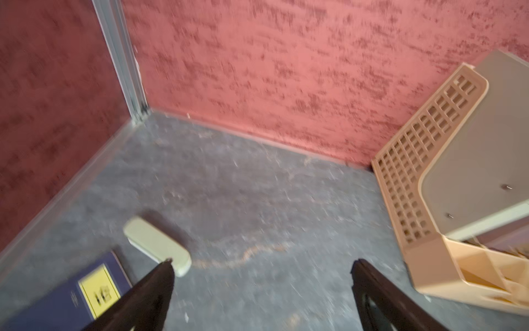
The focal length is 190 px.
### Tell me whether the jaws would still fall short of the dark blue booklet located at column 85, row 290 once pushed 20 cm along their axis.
no

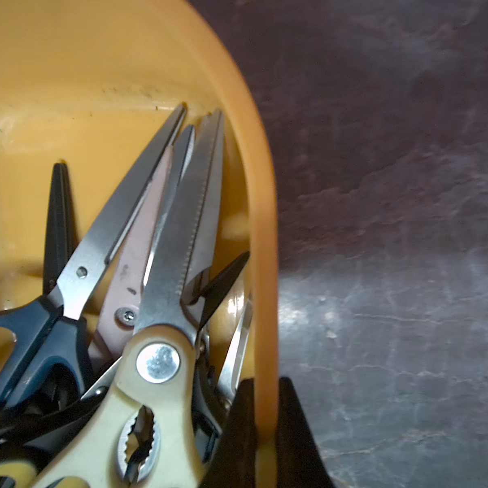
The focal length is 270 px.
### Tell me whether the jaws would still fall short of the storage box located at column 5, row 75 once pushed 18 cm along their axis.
no

